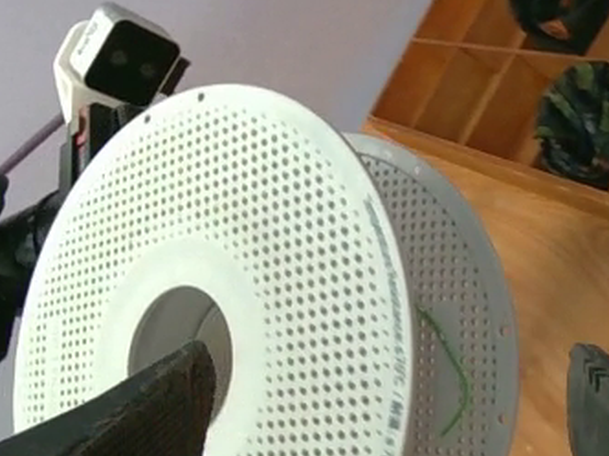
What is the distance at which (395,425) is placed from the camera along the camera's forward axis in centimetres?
21.4

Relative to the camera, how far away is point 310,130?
253 mm

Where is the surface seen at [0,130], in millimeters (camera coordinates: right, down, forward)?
(-289, -93, 819)

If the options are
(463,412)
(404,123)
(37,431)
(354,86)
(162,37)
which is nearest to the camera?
(37,431)

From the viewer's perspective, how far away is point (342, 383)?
0.747 feet

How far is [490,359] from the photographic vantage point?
265 mm

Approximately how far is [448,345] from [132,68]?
0.786ft

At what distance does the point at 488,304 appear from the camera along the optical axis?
0.885ft

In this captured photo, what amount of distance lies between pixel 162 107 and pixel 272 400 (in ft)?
0.401

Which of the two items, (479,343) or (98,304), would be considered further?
(98,304)

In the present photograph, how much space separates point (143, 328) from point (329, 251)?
0.303ft

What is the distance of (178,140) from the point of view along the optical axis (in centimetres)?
29.6

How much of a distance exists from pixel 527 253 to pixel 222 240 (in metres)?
0.337

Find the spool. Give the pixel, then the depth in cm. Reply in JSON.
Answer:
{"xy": [261, 376], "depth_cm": 25.0}

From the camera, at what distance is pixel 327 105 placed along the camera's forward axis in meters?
0.890

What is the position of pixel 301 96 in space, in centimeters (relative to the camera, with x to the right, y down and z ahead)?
(0.1, -14.4, 88.0)

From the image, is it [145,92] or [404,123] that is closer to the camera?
[145,92]

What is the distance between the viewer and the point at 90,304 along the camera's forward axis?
0.316 metres
